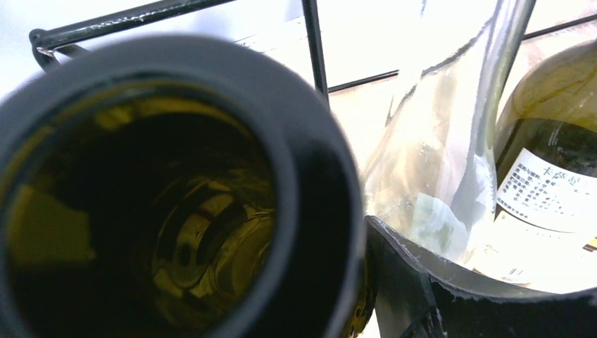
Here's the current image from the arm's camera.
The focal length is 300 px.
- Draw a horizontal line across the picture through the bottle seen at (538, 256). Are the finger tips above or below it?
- The finger tips appear above the bottle seen at (538, 256) in the picture.
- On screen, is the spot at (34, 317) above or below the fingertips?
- The spot at (34, 317) appears below the fingertips in the picture.
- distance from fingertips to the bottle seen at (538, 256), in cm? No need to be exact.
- 16 cm, roughly.
